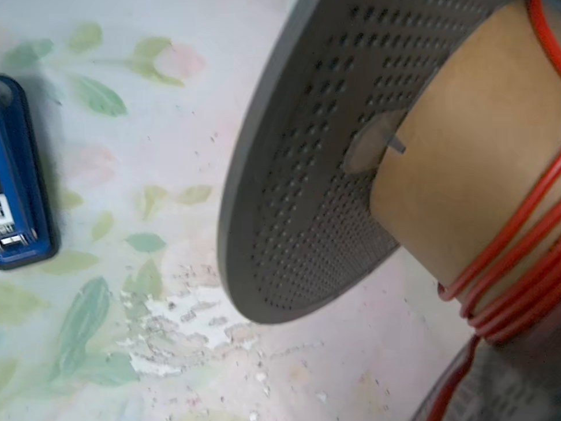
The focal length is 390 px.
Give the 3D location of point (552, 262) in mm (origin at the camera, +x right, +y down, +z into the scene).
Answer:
(64, 11, 82)

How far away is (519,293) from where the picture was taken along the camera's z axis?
0.088 m

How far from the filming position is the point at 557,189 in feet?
0.275

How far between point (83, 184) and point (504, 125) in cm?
32.5

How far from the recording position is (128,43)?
41.2cm

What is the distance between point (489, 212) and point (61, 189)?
32.7 cm

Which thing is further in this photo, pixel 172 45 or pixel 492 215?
pixel 172 45

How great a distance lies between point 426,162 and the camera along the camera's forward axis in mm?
105

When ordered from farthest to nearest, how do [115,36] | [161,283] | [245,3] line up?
[245,3]
[115,36]
[161,283]

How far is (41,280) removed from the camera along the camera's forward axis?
307mm

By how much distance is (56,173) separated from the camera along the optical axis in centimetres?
34.4

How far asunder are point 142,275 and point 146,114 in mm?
141

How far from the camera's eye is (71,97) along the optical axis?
0.377 metres

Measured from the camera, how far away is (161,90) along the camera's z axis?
1.291ft

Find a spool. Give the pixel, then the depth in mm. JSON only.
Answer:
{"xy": [331, 110], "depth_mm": 85}

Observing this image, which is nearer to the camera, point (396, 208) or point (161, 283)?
point (396, 208)

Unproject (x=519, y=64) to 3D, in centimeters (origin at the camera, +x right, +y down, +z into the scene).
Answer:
(6.2, -3.5, 9.3)

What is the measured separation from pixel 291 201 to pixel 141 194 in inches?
10.69
